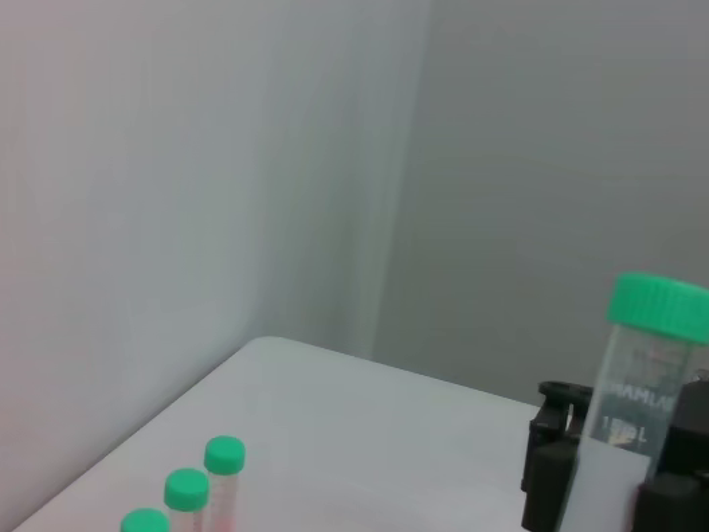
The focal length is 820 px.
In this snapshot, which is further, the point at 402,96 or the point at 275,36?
the point at 402,96

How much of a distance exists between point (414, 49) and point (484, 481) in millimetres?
633

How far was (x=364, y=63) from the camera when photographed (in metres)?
0.951

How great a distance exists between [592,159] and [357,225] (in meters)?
0.328

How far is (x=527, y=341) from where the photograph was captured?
121.8 cm

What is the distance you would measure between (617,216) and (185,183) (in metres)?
0.676

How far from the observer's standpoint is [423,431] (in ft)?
2.401

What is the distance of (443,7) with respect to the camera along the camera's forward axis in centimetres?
111.4

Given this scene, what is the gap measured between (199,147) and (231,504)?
0.962 ft

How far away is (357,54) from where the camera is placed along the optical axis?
922mm

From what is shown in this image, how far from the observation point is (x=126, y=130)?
1.858 ft

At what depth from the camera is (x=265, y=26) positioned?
28.02 inches

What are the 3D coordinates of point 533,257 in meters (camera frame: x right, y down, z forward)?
(0.255, -0.012, 1.173)

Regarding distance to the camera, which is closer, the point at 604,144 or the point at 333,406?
the point at 333,406

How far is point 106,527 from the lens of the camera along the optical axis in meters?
0.551

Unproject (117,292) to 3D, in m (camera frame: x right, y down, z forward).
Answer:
(-0.175, 0.019, 0.602)

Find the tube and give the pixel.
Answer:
(633,398)

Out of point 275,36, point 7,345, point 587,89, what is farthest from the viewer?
point 587,89
